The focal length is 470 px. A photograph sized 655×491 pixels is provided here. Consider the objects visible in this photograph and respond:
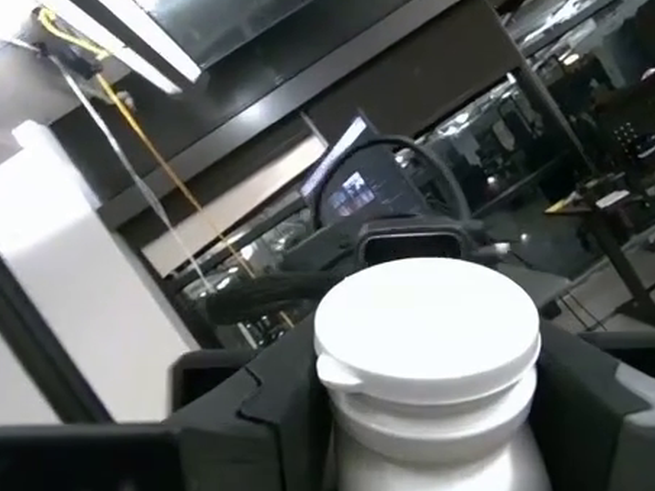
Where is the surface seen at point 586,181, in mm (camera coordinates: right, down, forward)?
(1406, -347, 2411)

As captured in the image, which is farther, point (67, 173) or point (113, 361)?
point (67, 173)

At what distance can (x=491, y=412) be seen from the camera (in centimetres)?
7.0

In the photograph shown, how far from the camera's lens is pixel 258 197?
3505 millimetres

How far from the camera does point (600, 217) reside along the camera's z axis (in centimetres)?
220.4

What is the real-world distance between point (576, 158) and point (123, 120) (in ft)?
10.879

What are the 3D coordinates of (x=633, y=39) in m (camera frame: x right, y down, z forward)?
(2.274, -1.532, 3.236)

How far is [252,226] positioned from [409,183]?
2680mm

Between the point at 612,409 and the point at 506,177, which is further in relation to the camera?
the point at 506,177

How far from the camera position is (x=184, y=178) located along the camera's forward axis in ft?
11.476

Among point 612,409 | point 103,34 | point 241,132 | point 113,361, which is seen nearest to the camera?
point 612,409

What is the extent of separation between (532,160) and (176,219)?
2.682 meters

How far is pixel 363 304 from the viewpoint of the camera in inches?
3.41

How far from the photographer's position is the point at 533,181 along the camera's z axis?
3.365 meters

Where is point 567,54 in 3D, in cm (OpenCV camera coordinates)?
(177.3, -141.8, 328.5)

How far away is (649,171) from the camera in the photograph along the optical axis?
1.896 meters

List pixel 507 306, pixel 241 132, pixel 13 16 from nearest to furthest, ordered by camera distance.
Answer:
1. pixel 507 306
2. pixel 13 16
3. pixel 241 132

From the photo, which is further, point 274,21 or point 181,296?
point 181,296

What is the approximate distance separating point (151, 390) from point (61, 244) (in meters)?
1.162

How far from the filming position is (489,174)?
11.197 feet

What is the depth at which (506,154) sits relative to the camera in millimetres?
3386

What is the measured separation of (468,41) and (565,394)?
3707mm

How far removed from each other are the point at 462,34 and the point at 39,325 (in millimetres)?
3447
